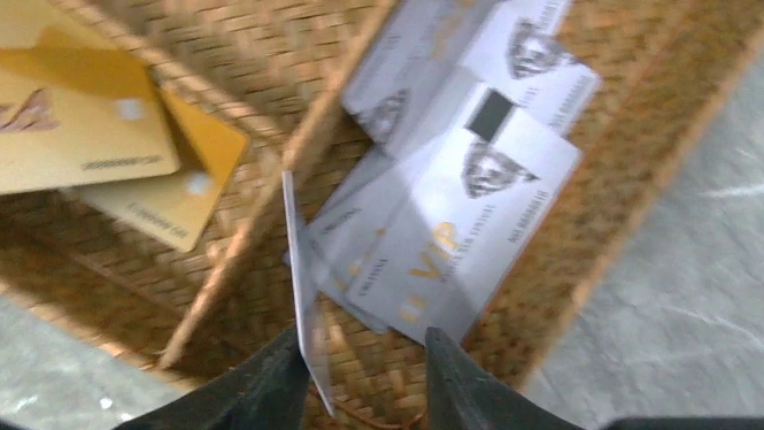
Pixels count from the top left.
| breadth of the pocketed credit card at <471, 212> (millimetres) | 53 |
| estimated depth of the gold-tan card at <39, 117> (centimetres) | 17 |
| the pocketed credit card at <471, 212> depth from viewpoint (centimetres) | 21 |
